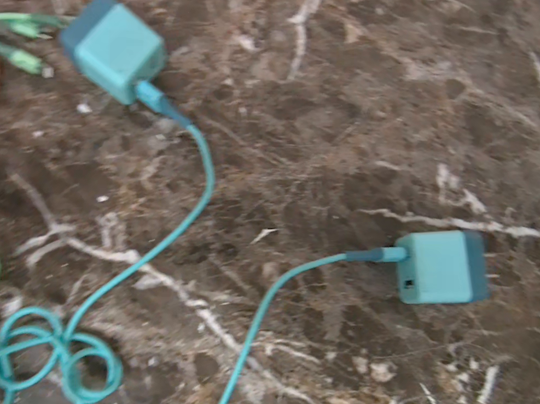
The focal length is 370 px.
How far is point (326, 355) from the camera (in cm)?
22.9
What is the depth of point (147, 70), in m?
0.23
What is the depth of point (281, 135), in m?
0.25
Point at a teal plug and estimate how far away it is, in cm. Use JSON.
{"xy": [112, 44], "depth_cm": 21.4}
